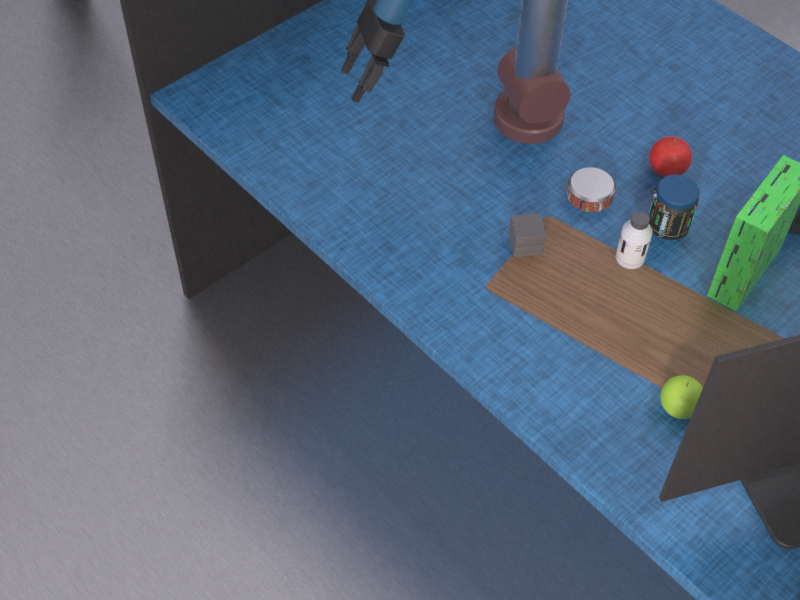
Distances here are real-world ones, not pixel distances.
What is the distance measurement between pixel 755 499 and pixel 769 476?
48 mm

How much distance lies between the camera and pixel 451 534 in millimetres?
2421

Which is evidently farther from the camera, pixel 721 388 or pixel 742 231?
pixel 742 231

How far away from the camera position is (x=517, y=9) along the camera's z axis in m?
2.440

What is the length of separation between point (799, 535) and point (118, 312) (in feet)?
5.430

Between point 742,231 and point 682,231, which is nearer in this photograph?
point 742,231

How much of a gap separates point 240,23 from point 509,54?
552 mm

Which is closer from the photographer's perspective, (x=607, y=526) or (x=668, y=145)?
(x=668, y=145)

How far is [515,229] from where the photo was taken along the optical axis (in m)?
2.004

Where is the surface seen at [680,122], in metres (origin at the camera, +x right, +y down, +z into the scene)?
(0.538, -0.340, 2.244)

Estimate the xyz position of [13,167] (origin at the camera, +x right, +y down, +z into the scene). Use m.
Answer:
(-1.001, -0.343, 3.031)

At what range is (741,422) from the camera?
150.7 cm

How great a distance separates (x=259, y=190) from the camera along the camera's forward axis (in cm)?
212.2

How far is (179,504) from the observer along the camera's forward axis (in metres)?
2.454

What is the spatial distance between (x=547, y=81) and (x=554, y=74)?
0.029 m

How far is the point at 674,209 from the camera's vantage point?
2002mm

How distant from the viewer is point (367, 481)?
2.493 metres
